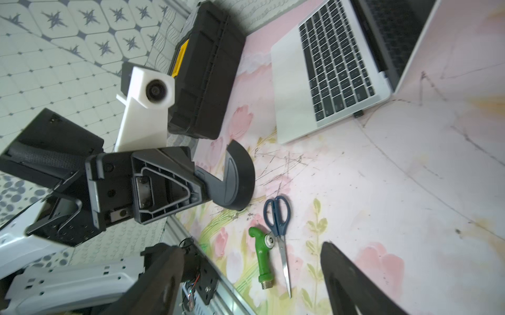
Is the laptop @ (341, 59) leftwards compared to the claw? No
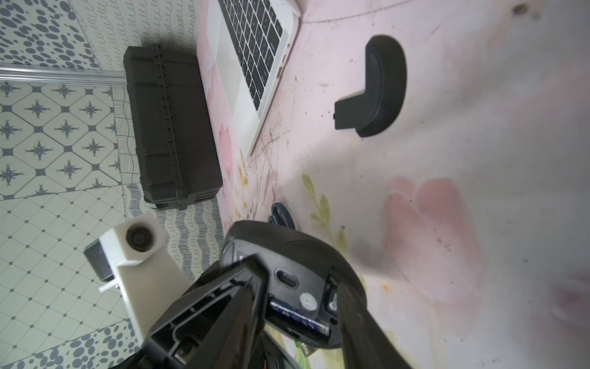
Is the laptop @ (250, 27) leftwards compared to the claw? Yes
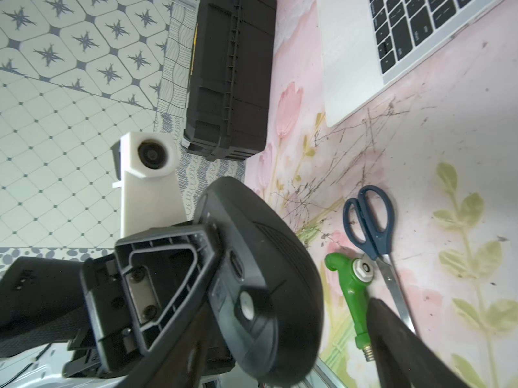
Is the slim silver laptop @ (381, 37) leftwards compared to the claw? No
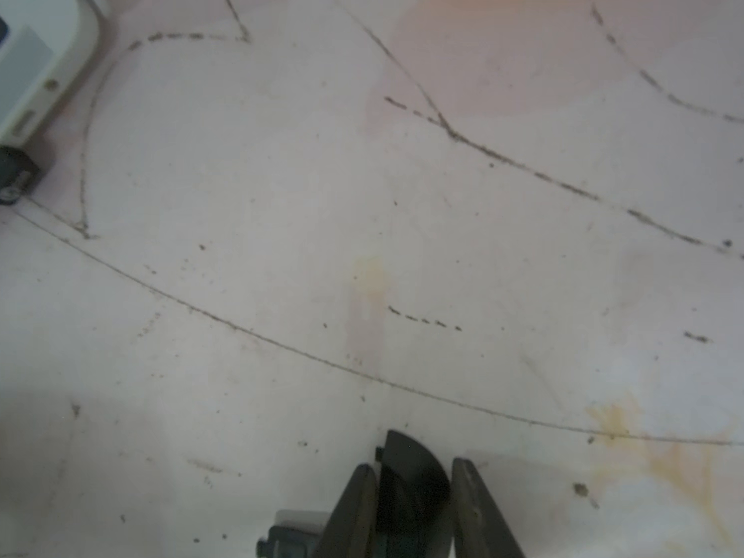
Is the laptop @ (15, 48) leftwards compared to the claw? Yes
